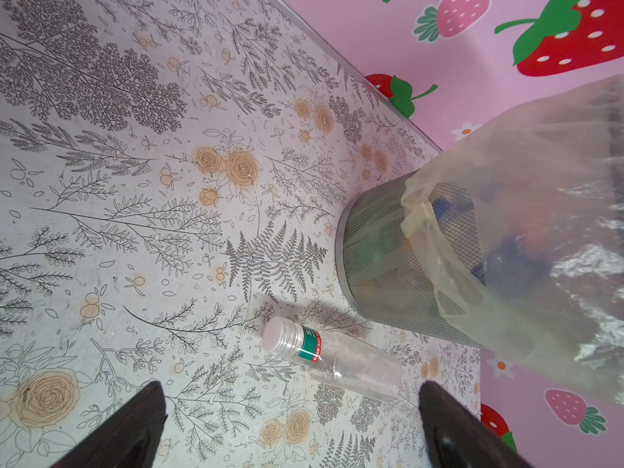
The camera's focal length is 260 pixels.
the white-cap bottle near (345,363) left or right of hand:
Right.
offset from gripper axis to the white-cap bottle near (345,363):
Right by 58 mm, down by 171 mm.
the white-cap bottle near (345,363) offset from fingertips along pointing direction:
155 mm.
